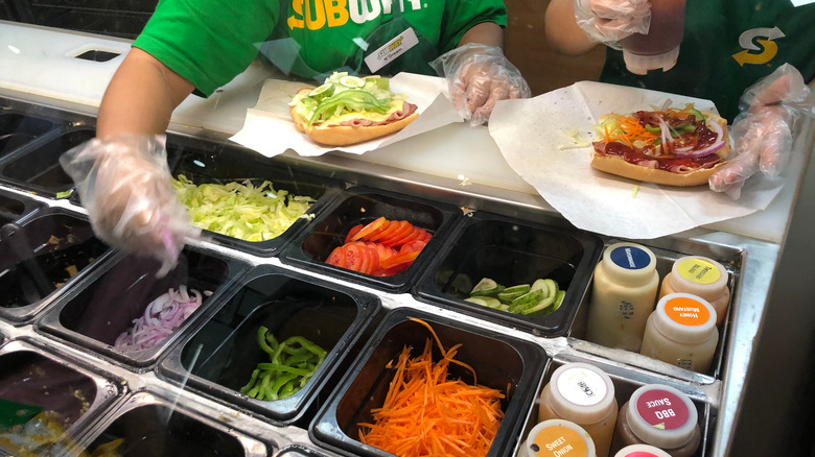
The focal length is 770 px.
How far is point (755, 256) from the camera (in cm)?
71.1
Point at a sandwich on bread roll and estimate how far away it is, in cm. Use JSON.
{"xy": [661, 145], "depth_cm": 83.4}
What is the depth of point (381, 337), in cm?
68.6
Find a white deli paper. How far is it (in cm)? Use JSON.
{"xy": [596, 192], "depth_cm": 82.0}
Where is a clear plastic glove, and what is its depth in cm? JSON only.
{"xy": [131, 196], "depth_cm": 72.3}
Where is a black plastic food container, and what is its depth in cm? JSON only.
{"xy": [284, 319], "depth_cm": 78.4}
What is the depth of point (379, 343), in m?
0.683
